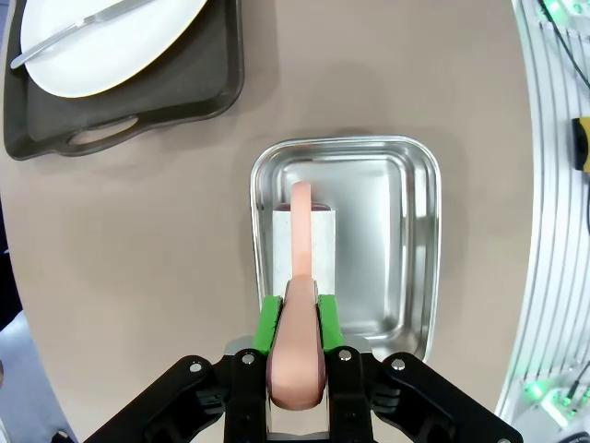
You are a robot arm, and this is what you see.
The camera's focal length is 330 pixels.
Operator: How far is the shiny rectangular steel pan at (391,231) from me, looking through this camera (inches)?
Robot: 10.7 inches
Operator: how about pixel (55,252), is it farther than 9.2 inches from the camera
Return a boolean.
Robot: true
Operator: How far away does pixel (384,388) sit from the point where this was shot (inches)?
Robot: 3.8 inches
